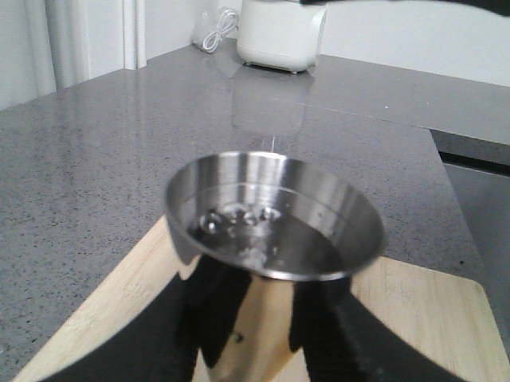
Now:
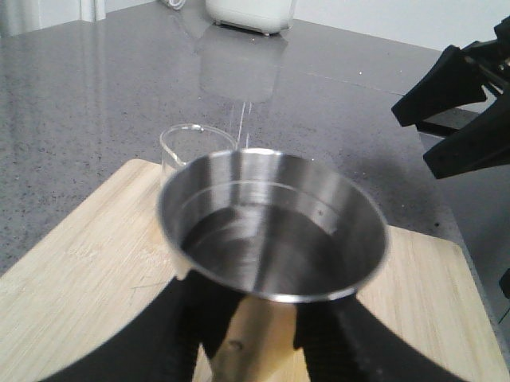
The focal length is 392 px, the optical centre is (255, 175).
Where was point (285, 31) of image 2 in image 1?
[312, 68]
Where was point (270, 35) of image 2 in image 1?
[298, 73]
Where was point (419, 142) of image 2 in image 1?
[445, 176]
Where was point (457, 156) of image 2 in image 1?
moved
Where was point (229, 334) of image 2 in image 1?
moved
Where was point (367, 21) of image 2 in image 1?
[393, 53]
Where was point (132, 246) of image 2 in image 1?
hidden
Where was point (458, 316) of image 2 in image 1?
[478, 354]
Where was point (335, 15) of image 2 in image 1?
[360, 49]
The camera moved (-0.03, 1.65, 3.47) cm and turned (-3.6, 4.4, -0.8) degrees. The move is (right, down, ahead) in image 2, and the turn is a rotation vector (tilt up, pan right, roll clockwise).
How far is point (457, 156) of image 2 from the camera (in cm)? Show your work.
Same point in image 1: it moved, so can't triangulate
Depth ≈ 26.0 cm
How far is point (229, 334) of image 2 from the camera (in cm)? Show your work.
Same point in image 1: it moved, so can't triangulate
Depth ≈ 7.8 cm
